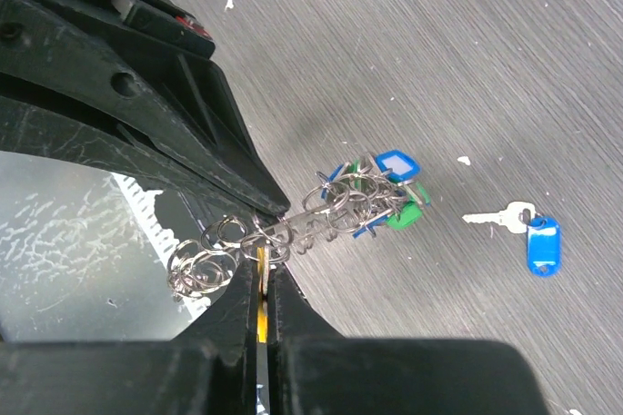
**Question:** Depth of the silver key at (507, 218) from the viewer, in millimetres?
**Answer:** around 325 mm

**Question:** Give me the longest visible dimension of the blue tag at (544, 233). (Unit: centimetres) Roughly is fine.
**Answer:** around 5 cm

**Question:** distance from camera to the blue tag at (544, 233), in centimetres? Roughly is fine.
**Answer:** around 31 cm

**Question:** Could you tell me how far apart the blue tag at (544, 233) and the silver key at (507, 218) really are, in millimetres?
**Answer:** around 29 mm

